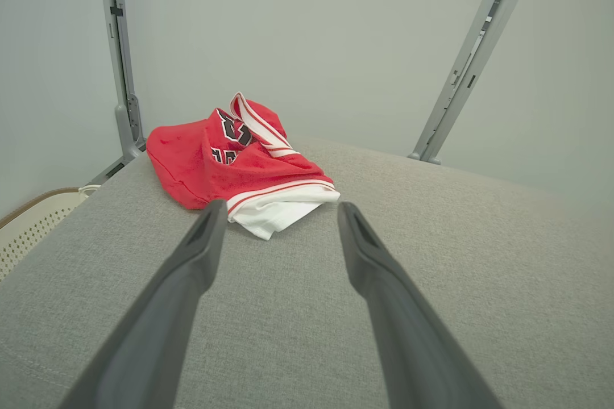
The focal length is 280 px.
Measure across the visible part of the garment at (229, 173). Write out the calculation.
Real span ≈ 16.6 cm
Endpoints: (179, 202), (287, 141)
Apparent span = sqrt((287 - 179)^2 + (202 - 141)^2) = 124 px
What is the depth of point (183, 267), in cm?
7.5
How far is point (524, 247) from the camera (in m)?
0.353
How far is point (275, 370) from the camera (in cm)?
22.0
